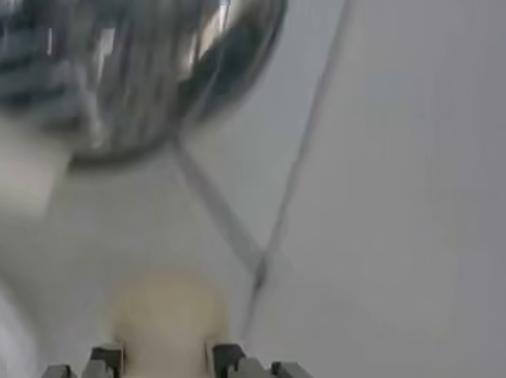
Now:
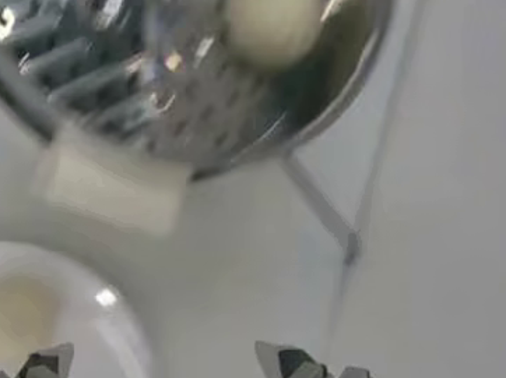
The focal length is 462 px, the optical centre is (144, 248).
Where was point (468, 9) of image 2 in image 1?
[370, 75]
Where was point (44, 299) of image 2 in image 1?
out of view
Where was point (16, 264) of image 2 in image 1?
out of view
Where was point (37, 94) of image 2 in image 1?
out of view
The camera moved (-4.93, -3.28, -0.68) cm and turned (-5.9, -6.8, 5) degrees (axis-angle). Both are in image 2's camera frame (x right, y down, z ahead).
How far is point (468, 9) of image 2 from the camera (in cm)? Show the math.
In image 1: (370, 75)
Lens distortion: too large to triangulate
Depth ≈ 59.9 cm
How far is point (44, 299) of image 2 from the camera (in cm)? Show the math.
In image 1: out of view, so can't triangulate
Depth ≈ 44.3 cm
